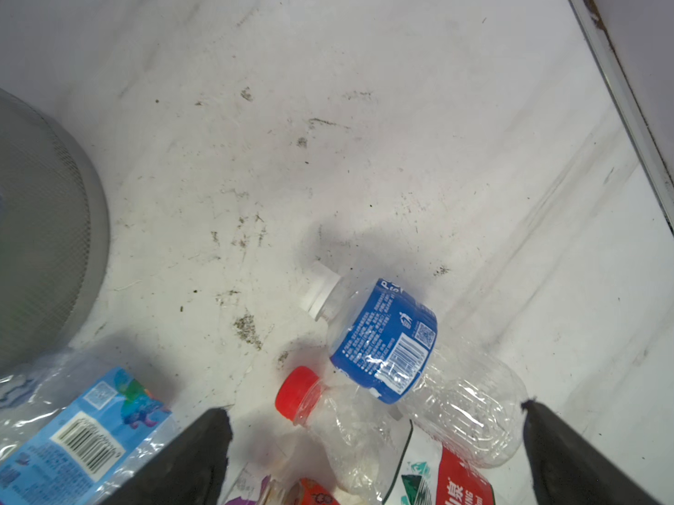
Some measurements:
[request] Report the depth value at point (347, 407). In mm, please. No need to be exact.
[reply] About 206 millimeters.
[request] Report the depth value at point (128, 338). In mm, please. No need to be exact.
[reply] About 249 millimeters.
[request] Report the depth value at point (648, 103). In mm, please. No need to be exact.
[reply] About 268 millimeters.
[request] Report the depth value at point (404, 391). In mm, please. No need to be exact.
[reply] About 178 millimeters.
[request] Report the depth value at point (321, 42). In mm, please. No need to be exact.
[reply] About 250 millimeters.
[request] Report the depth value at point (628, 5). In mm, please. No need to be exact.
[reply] About 253 millimeters.
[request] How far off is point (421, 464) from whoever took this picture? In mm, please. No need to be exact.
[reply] About 182 millimeters.
